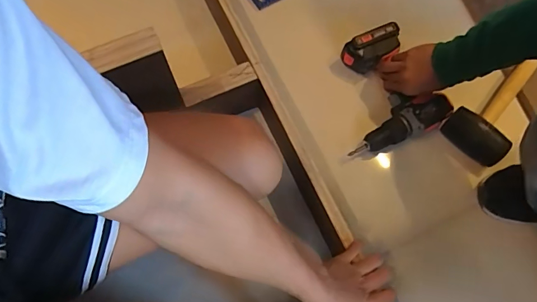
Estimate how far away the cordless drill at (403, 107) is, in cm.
77.6
